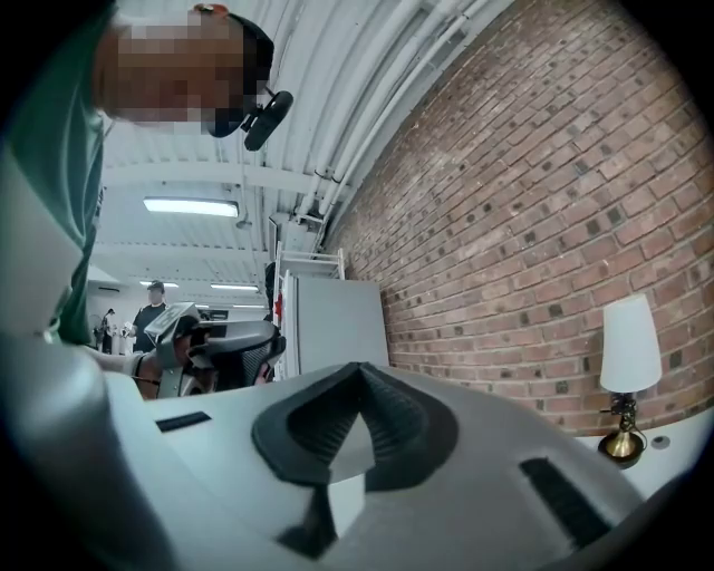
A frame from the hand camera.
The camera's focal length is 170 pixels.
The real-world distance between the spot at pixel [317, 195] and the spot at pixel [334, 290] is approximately 1.42 metres.
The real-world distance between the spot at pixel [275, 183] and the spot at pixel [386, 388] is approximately 2.13 metres.
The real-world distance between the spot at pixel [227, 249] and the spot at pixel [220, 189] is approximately 1.60 metres.
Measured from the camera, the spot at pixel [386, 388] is 0.08 metres away.
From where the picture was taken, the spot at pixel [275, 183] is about 1.60 metres away.
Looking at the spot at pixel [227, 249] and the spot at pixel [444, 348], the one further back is the spot at pixel [227, 249].
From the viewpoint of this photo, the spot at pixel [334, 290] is 0.90 metres away.
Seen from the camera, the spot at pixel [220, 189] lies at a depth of 1.63 metres.
